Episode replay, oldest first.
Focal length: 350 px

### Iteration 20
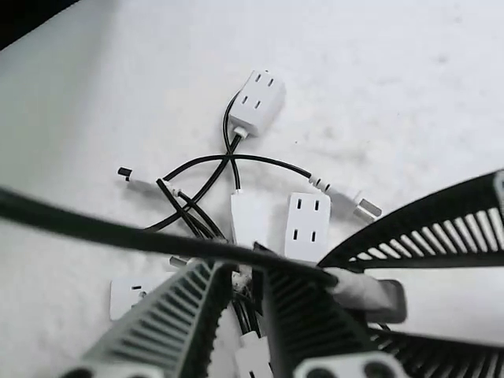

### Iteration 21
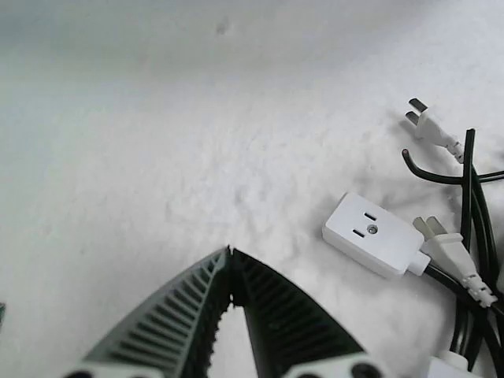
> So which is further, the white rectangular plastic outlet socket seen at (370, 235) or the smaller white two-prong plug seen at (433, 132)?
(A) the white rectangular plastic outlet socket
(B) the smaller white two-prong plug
B
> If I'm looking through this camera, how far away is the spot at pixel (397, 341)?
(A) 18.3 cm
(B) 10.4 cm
A
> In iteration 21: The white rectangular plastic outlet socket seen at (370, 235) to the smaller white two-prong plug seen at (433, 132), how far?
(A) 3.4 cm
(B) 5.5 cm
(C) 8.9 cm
C
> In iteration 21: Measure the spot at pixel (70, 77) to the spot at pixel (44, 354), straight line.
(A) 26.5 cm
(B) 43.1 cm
A
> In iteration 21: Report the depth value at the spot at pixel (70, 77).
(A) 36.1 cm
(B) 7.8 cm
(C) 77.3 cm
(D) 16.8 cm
A
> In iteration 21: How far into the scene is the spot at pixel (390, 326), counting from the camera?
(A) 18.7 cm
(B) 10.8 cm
A
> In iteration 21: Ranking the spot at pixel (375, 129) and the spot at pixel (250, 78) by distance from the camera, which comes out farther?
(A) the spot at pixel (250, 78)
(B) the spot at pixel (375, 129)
A
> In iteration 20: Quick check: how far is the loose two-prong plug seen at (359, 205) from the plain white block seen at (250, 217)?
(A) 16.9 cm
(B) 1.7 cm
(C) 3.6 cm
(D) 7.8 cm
D
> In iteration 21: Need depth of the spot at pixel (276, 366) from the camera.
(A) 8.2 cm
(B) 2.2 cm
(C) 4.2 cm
A
